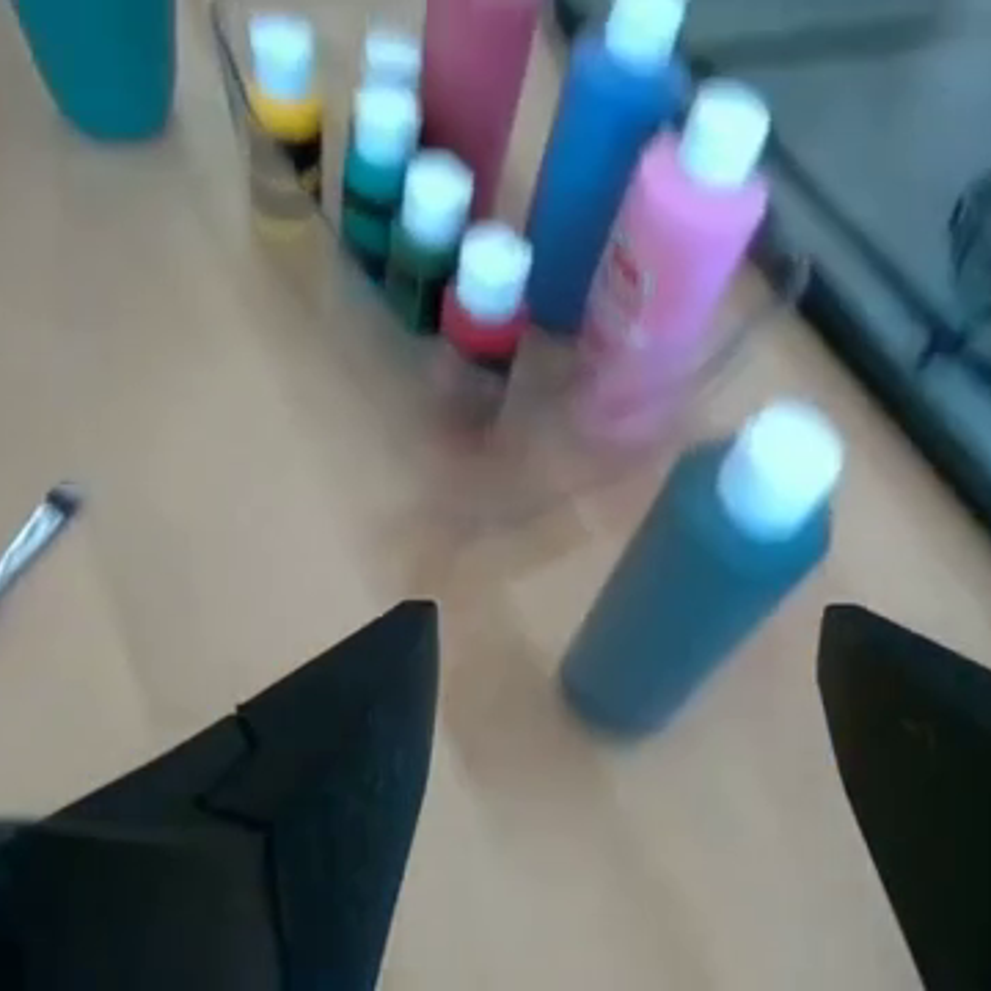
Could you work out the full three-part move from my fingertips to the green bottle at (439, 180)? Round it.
left by 6 centimetres, up by 5 centimetres, forward by 27 centimetres
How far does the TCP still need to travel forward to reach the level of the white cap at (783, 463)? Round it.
12 centimetres
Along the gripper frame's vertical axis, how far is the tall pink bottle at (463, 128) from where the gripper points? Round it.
up by 7 centimetres
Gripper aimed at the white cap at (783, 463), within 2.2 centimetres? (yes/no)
no
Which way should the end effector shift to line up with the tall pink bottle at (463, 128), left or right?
left
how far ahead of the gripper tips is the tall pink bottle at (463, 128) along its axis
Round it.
36 centimetres
